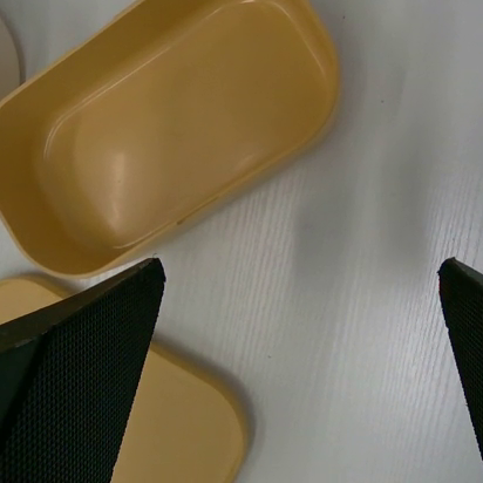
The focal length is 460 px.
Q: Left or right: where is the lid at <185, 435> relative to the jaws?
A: left
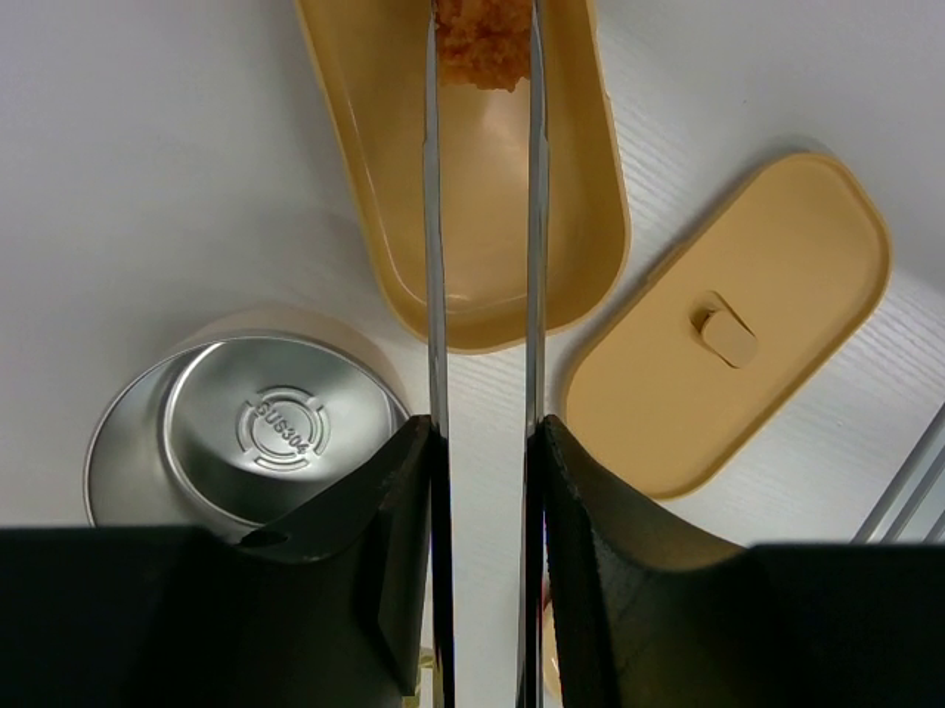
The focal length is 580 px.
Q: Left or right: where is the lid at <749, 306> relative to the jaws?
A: right
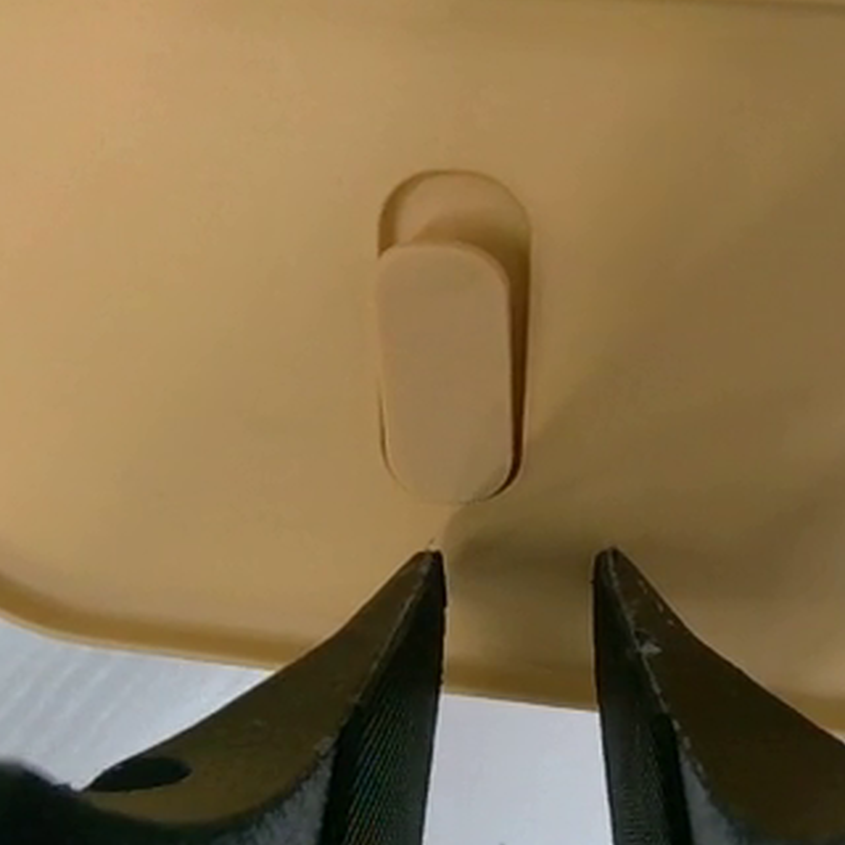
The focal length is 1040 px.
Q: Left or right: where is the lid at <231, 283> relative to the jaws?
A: left
